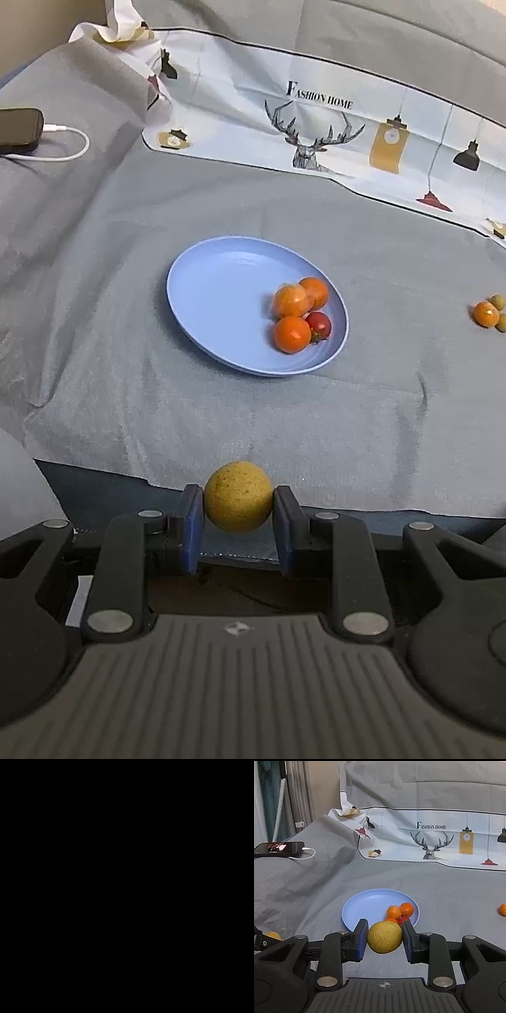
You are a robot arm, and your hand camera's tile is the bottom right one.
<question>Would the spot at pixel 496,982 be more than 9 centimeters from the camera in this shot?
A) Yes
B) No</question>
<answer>B) No</answer>
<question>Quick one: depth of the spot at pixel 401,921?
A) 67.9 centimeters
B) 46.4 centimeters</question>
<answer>B) 46.4 centimeters</answer>
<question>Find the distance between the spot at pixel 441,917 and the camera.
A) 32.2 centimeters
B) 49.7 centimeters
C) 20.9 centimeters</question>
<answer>B) 49.7 centimeters</answer>
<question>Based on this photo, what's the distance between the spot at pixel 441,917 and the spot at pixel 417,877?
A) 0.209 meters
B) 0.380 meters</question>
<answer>A) 0.209 meters</answer>
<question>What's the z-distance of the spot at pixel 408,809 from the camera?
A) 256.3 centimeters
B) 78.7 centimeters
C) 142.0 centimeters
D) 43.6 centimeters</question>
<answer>B) 78.7 centimeters</answer>
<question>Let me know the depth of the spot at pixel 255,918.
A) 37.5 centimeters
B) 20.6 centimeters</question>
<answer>A) 37.5 centimeters</answer>
